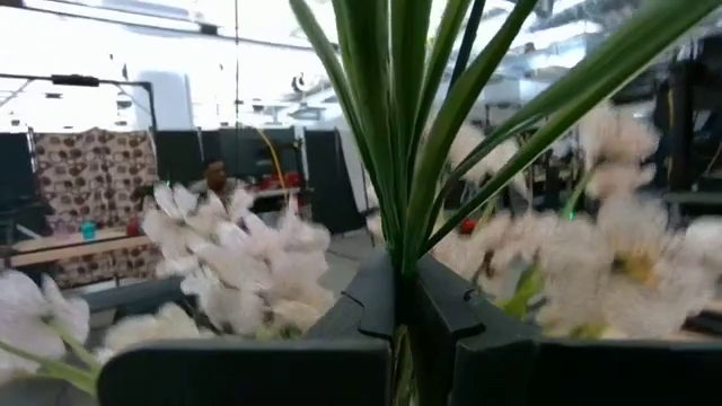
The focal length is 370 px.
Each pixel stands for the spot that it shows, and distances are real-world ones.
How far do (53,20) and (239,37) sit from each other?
4.140ft

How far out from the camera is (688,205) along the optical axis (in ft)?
3.456

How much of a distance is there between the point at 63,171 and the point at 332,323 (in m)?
3.016

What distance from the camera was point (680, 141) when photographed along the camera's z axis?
104.9 cm

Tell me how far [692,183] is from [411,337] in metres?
1.361

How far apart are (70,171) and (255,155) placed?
3.960 feet

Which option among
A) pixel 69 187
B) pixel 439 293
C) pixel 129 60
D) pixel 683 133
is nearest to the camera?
pixel 439 293

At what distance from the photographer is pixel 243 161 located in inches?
112.62

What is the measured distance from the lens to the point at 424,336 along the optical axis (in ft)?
0.251

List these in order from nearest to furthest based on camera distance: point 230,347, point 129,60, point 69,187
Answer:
point 230,347
point 69,187
point 129,60

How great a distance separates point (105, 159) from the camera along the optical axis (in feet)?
8.132

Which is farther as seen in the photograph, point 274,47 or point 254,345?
point 274,47

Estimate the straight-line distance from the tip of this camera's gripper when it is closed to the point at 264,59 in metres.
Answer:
3.513

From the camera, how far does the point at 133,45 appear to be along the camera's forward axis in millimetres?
2750

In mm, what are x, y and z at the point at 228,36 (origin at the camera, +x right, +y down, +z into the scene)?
(-1153, -1445, 3089)

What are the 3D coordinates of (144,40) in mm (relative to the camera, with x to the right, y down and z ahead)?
(-1693, -1287, 2798)

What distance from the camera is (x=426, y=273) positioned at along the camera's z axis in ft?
0.277

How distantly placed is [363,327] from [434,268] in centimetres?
3.1

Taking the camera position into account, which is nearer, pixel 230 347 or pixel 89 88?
pixel 230 347

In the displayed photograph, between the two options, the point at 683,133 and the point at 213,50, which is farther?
the point at 213,50

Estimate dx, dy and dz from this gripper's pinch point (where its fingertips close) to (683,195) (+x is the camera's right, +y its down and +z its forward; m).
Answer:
(0.937, -0.051, 0.963)

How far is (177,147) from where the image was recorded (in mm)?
2636

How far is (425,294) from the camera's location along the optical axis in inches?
2.94

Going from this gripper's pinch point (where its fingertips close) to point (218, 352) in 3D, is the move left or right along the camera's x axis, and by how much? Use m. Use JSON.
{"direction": "left", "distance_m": 0.024}

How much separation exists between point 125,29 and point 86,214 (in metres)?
1.446

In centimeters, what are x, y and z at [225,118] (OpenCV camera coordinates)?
(-113.4, -71.5, 297.7)

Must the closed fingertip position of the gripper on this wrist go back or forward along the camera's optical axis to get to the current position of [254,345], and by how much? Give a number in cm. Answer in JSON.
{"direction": "back", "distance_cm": 7.3}
